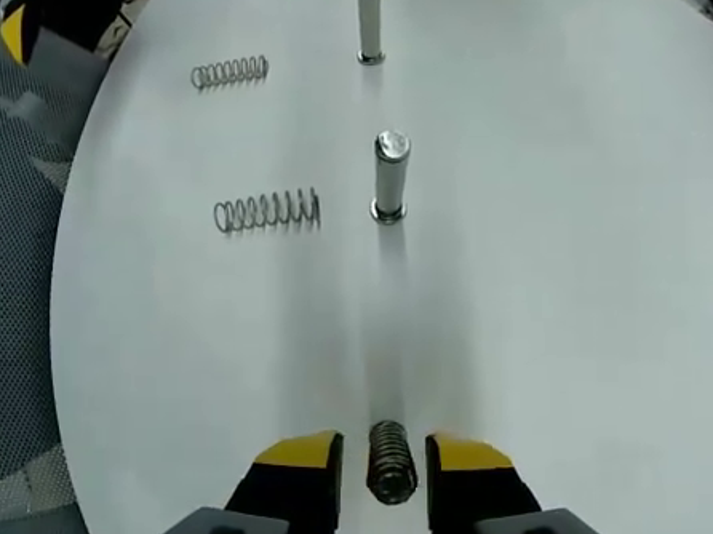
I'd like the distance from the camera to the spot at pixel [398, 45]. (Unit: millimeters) 189 mm
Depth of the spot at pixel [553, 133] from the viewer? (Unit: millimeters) 168 mm
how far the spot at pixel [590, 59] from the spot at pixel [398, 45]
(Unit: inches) 6.2 in
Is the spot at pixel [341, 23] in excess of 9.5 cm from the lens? Yes
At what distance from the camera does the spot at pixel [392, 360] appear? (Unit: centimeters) 14.8 cm
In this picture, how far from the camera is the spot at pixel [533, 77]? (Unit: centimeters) 17.9 cm
